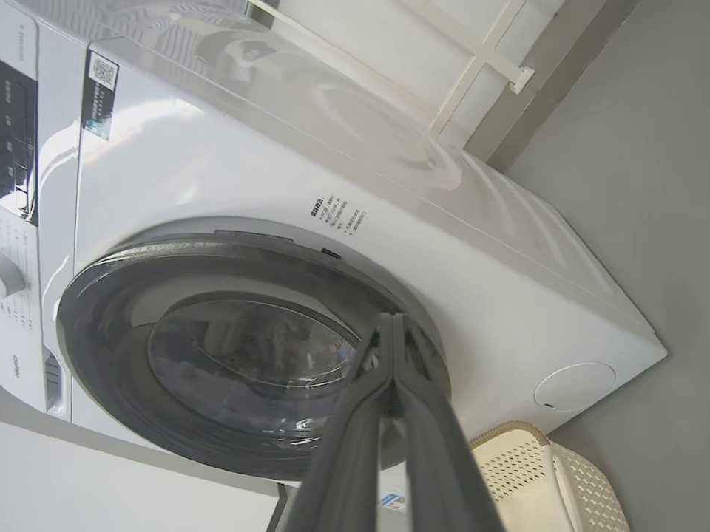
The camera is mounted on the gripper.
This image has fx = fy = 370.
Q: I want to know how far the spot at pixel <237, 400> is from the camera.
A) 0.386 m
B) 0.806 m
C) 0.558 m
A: C
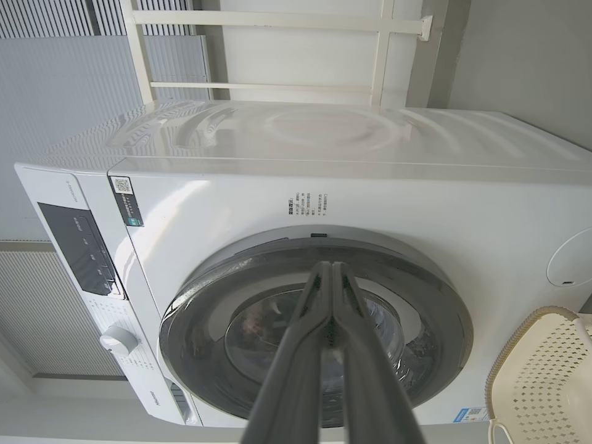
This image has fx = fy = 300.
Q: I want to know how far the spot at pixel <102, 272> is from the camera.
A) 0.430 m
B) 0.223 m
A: A
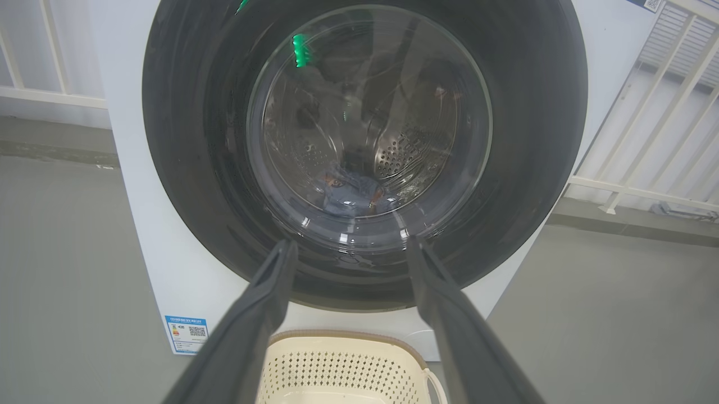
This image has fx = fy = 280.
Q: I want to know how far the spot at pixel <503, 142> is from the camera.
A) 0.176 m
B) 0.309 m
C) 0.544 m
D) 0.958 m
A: B
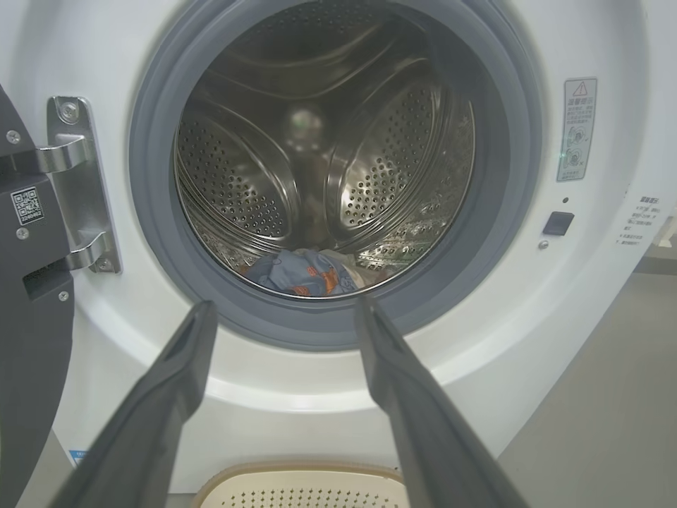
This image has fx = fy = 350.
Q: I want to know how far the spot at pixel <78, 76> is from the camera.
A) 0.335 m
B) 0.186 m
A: B
